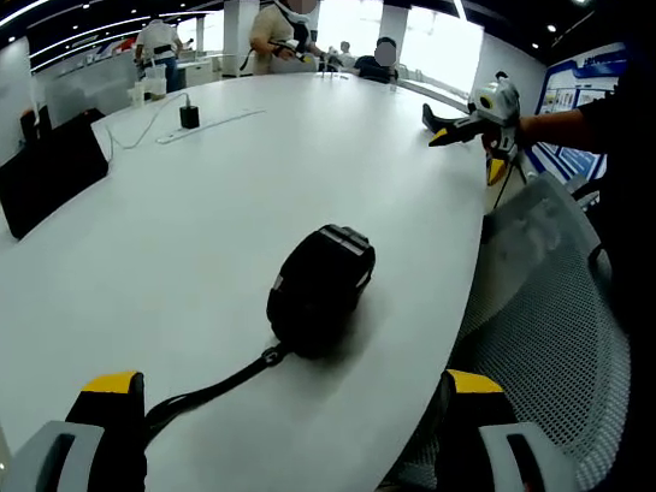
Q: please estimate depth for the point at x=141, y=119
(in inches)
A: around 22.0in
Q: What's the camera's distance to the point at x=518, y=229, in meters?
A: around 0.320m
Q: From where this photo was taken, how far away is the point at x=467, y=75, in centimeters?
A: around 336.0cm
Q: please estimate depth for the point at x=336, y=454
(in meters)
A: around 0.140m
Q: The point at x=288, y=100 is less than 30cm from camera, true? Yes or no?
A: no
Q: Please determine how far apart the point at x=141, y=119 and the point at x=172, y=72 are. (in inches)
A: around 89.7in
